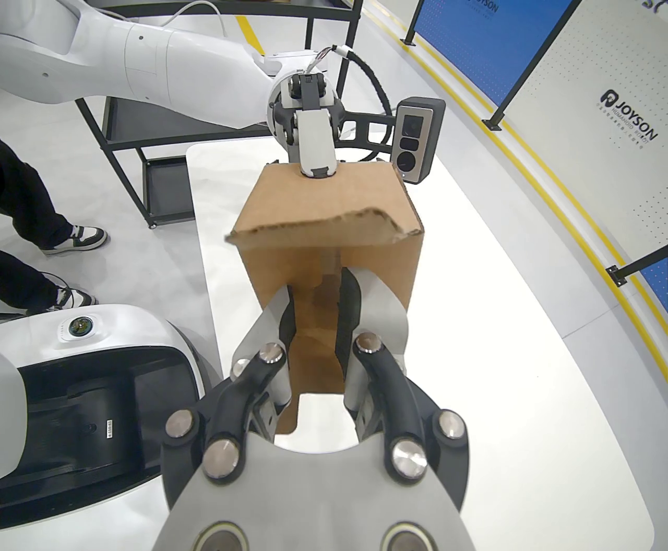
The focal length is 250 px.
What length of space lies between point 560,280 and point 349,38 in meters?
1.38

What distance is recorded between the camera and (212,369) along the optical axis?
73.8cm

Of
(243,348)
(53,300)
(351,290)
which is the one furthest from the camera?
(53,300)

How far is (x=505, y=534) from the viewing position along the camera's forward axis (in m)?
0.31

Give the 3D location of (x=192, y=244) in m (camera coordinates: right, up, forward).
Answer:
(-0.512, 0.108, 0.932)

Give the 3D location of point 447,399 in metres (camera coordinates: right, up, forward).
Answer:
(0.176, -0.187, 0.378)

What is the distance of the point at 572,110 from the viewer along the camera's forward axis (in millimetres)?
1236

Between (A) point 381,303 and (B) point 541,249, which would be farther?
(B) point 541,249

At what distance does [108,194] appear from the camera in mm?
968

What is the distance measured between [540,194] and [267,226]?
1878 mm

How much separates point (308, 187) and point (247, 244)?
0.05m

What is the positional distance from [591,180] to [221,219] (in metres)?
1.88

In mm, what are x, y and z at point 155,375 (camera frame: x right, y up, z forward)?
(-408, -235, 583)

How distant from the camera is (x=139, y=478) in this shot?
0.47 m

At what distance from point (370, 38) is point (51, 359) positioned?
2.71 metres

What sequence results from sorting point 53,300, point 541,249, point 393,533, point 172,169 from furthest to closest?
point 541,249, point 172,169, point 53,300, point 393,533

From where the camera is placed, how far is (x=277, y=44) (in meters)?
1.70

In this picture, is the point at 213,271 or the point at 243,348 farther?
the point at 213,271

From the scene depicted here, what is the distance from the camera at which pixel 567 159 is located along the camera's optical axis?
1353 mm

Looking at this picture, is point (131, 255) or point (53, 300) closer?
point (53, 300)

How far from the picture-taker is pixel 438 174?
595 mm

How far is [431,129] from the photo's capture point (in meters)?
0.21

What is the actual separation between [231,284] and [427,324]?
0.33m
